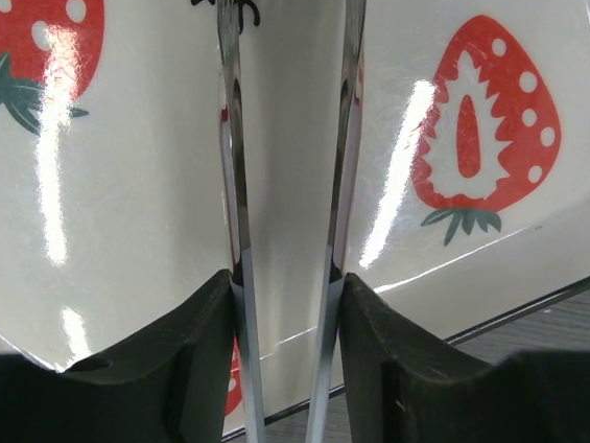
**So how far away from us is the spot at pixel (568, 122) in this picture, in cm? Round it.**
13 centimeters

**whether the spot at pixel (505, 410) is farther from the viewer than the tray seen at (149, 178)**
no

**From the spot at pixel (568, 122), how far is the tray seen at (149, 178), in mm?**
129 millimeters

